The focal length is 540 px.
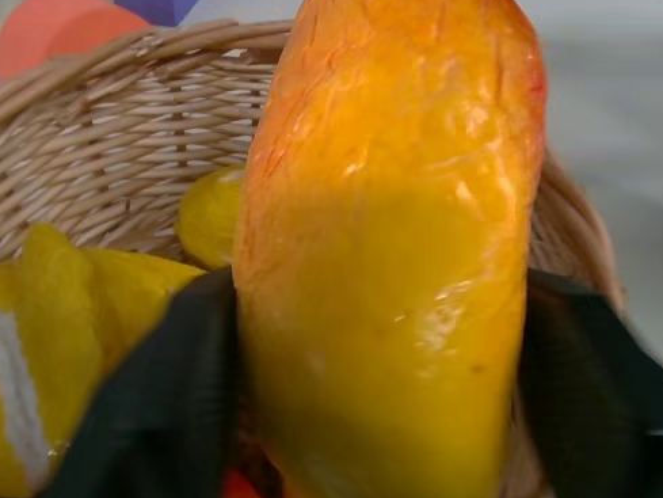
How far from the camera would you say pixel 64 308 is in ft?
0.494

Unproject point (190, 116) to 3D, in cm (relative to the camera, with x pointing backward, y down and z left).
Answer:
(-21.9, -5.5, 5.8)

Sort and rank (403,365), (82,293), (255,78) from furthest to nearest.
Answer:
(255,78) > (82,293) > (403,365)

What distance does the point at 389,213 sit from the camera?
0.218 feet

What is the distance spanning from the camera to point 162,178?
22.7 cm

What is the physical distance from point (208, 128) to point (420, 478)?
186 millimetres

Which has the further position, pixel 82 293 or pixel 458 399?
pixel 82 293

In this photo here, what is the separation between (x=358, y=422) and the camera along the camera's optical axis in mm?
69

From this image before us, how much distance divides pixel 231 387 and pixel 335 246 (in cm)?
2.8

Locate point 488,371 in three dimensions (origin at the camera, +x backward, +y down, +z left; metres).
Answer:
(-0.069, 0.016, -0.020)

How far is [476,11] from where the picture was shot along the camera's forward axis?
7.7cm

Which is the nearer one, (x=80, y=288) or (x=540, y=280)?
(x=540, y=280)

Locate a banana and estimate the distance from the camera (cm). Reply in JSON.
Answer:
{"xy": [21, 352], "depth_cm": 14.9}

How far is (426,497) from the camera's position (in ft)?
0.231

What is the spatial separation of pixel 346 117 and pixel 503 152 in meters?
0.021

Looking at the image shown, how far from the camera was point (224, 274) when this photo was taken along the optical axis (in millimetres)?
86

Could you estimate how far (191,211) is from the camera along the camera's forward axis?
0.212 metres

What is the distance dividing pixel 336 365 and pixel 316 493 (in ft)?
0.071
